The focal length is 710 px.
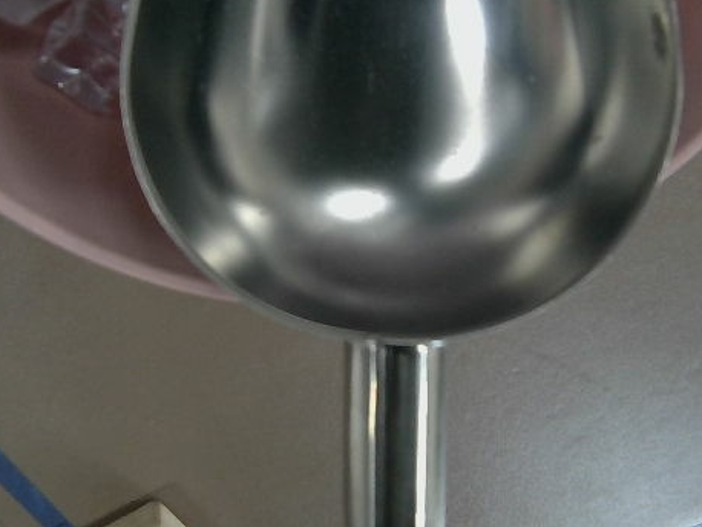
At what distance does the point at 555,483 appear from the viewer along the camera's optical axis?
35.7cm

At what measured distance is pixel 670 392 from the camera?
343 mm

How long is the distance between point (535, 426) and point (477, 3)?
247 millimetres

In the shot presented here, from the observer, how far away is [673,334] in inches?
12.73

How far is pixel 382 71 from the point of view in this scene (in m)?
0.128

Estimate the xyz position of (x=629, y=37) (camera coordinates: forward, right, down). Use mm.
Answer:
(131, 51, -41)

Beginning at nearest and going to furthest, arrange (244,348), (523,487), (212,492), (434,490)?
(434,490) → (244,348) → (212,492) → (523,487)

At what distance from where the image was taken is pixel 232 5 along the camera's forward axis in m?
0.126

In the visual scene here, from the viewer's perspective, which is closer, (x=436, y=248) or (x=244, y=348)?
(x=436, y=248)

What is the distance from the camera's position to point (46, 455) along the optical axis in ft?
0.903

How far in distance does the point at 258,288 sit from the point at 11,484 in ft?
0.687

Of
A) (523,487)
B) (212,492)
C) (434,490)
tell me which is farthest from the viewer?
(523,487)

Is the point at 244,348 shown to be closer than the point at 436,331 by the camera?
No

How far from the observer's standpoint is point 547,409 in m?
0.329

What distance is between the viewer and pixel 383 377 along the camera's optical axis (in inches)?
4.71

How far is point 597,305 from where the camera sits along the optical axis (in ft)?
0.995

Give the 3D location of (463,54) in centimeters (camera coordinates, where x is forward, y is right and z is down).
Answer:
(12.7, 2.0, -3.7)

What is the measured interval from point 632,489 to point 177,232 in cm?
32.8

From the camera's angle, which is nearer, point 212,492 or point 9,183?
point 9,183

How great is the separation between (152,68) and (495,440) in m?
0.257

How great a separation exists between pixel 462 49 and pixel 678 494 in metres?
0.343

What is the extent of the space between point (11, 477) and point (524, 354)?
0.709 ft

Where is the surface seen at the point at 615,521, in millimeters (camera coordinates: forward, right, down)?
(385, 141, 138)
